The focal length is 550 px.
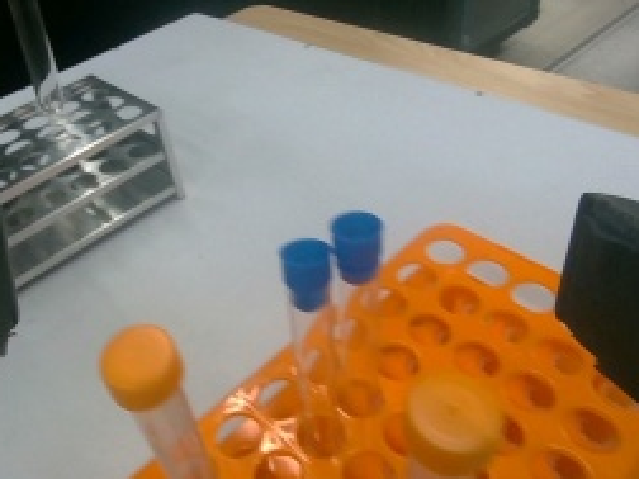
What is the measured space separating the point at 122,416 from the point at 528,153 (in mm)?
327

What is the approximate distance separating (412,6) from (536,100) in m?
1.211

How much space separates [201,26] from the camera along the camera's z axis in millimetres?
652

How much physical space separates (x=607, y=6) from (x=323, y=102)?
7.483 ft

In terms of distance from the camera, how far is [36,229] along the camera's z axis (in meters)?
0.323

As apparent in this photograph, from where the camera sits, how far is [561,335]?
0.241 m

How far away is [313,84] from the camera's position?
20.43 inches

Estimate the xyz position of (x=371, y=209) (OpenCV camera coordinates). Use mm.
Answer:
(34, -21, 381)

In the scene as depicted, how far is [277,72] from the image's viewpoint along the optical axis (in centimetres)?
54.5

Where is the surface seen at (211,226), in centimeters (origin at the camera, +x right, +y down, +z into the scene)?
(-7.5, -0.9, 37.5)

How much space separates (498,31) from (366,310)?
6.397 ft

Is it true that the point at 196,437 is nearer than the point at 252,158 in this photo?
Yes

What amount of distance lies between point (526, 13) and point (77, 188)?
2035 millimetres

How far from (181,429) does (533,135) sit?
36.6cm

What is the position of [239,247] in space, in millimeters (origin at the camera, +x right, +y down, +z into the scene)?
(-53, 5, 358)

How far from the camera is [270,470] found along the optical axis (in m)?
0.203

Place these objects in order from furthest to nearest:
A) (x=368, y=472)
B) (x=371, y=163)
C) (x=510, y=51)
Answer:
(x=510, y=51)
(x=371, y=163)
(x=368, y=472)

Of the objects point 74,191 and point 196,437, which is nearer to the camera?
point 196,437

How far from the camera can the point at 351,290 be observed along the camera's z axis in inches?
7.16

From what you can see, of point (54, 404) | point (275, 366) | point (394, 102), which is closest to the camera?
point (275, 366)

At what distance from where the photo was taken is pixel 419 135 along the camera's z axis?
1.457ft

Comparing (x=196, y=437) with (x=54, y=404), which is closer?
(x=196, y=437)

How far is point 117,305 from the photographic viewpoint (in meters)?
0.325
